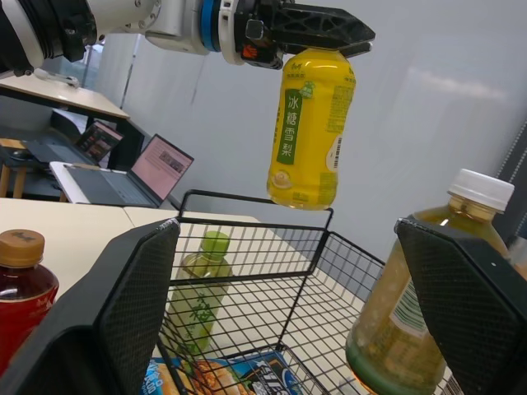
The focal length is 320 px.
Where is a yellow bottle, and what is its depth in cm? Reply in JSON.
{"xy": [317, 92], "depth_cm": 21.5}
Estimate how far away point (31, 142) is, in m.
1.410
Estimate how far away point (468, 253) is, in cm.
7.1
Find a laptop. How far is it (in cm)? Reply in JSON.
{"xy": [161, 164], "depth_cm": 111.2}
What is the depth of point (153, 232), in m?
0.082
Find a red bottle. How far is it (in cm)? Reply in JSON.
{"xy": [28, 285], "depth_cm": 22.0}
